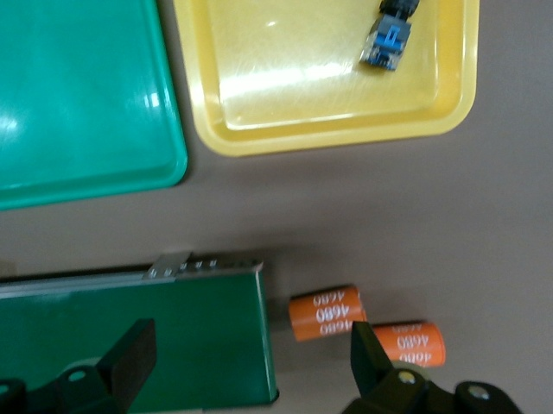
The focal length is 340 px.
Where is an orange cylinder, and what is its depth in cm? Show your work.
Location: (321, 314)
Endpoints: (291, 320), (361, 306)
Span in the image = sqrt((361 - 291)^2 + (320 - 306)^2) = 71 px
Actual span ≈ 7.6 cm
Depth = focal length * actual span / span in the image = 340 * 7.6 / 71 = 36.4 cm
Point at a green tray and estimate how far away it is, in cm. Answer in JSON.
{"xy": [91, 128], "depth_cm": 34.3}
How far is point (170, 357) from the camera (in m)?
0.332
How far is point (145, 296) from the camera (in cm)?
31.5
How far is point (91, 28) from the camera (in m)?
0.320
